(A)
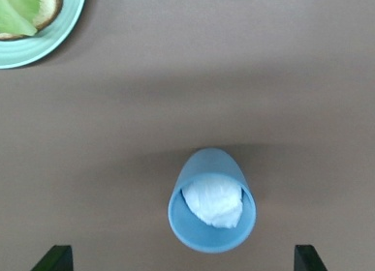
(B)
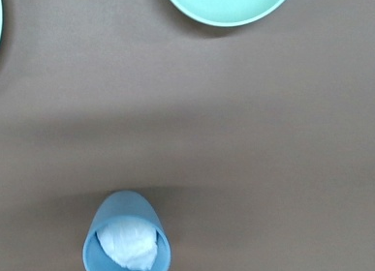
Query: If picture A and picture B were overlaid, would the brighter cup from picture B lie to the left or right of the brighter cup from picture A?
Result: left
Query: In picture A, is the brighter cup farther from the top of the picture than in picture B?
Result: no
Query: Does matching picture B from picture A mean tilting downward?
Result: no
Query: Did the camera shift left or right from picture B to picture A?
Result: left
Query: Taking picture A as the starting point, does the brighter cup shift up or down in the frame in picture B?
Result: down
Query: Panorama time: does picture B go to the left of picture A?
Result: no
